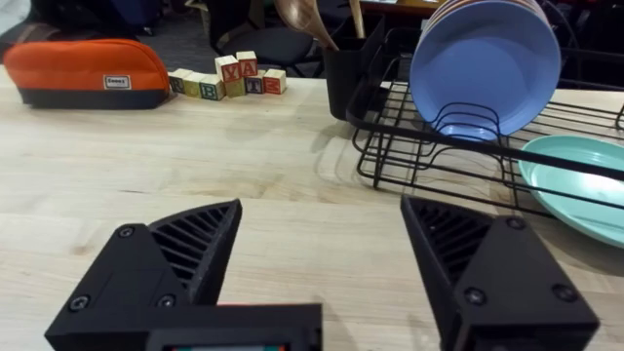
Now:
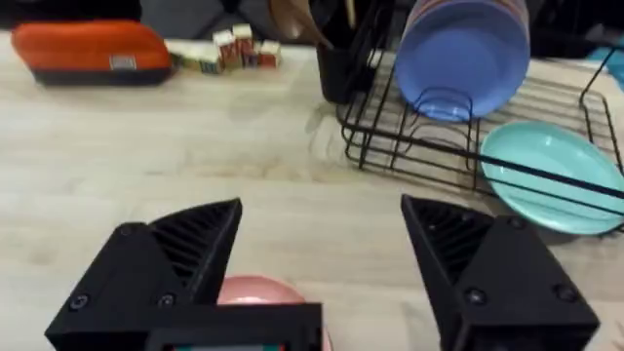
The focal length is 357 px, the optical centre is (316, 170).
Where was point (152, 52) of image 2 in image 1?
[149, 72]
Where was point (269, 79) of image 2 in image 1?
[272, 104]
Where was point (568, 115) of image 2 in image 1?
[607, 135]
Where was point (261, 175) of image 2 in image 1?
[258, 194]
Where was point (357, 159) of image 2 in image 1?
[371, 175]
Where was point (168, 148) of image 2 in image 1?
[153, 167]
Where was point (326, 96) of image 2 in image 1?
[333, 112]
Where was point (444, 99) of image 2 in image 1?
[466, 114]
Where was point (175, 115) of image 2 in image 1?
[167, 135]
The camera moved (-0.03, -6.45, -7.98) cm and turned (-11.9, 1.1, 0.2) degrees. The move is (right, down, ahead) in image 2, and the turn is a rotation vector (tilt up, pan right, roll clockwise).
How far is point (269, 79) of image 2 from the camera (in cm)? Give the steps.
In image 1: (272, 104)
Lens distortion: small
Without the rotation = (272, 104) rotated by (11.9, -1.1, -0.2) degrees = (262, 23)
Shift in y = 23 − 79 = -56 px
Pixels from centre = 23 − 170 = -147 px
Depth = (focal length × move down − pixels from centre × move ahead) ÷ shift = (357 × (-6.45) − (-147) × (-7.98)) ÷ (-56) = (-2302.65 − 1173.06) ÷ (-56) = -3475.71 ÷ (-56) = 62.1 cm
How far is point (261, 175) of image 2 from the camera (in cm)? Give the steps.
In image 1: (258, 194)
Lens distortion: small
Without the rotation = (258, 194) rotated by (11.9, -1.1, -0.2) degrees = (250, 120)
Shift in y = 120 − 175 = -55 px
Pixels from centre = 120 − 170 = -50 px
Depth = (focal length × move down − pixels from centre × move ahead) ÷ shift = (357 × (-6.45) − (-50) × (-7.98)) ÷ (-55) = (-2302.65 − 399) ÷ (-55) = -2701.65 ÷ (-55) = 49.1 cm
